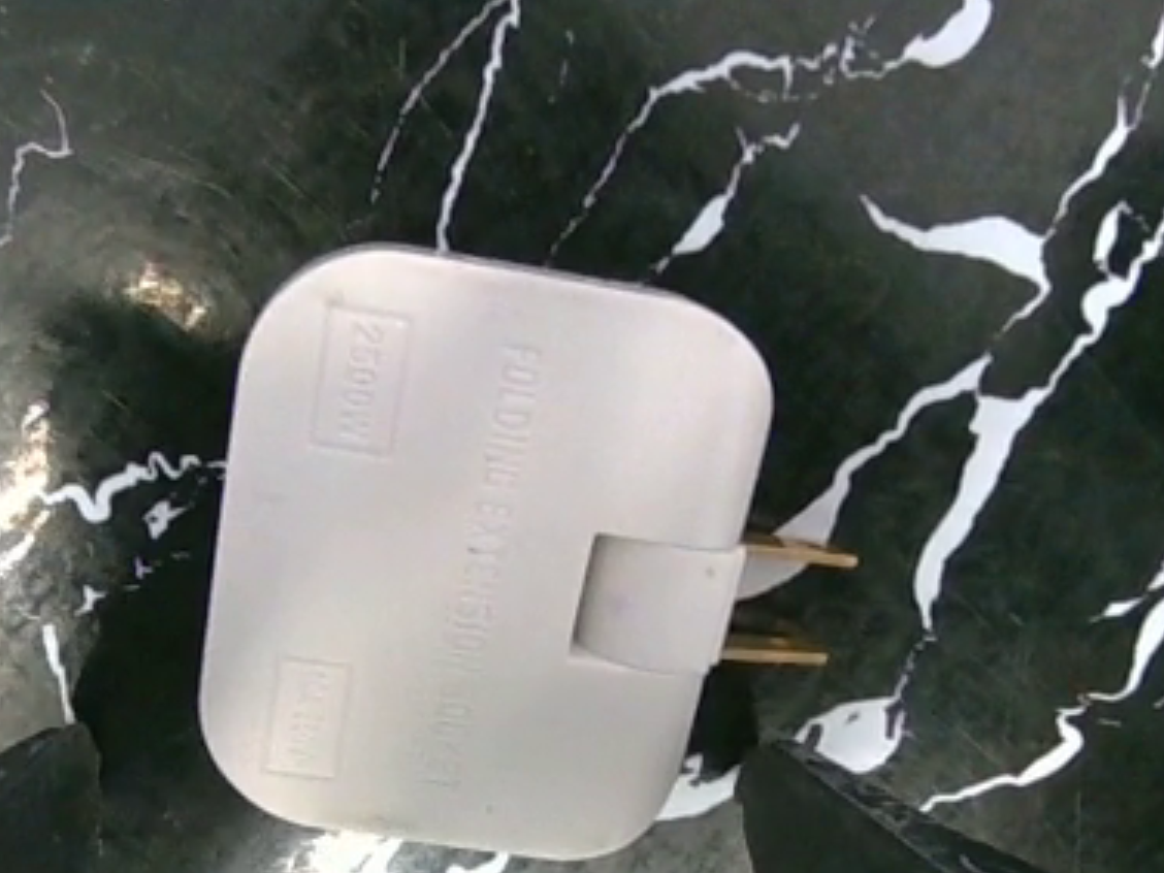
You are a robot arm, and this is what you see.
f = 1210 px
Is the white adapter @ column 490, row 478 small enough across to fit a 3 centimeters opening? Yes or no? No
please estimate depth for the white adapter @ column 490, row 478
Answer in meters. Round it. 0.12 meters
